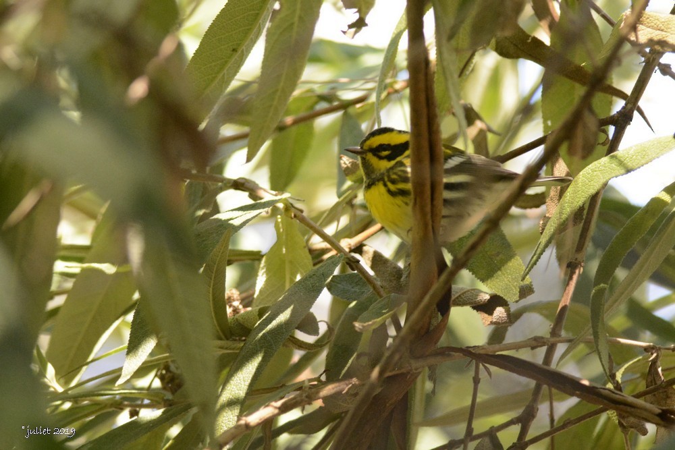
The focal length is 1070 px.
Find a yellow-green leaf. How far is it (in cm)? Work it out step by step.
Position in the image: (282, 262)
Opposite edges: (264, 305), (297, 223)
Apparent size = sqrt((297 - 264)^2 + (305 - 223)^2) = 88 px
Physical size ≈ 4.3 cm
Distance from the camera = focal length * physical size / apparent size = 1070 * 4.3 / 88 = 52.3 cm
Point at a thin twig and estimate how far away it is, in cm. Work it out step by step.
Position in the image: (296, 213)
Opposite edges: (183, 171), (393, 316)
Apparent size = sqrt((393 - 183)^2 + (316 - 171)^2) = 255 px
Physical size ≈ 11.4 cm
Distance from the camera = focal length * physical size / apparent size = 1070 * 11.4 / 255 = 47.8 cm
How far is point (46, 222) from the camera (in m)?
0.36
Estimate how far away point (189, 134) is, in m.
0.32
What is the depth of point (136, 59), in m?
0.32
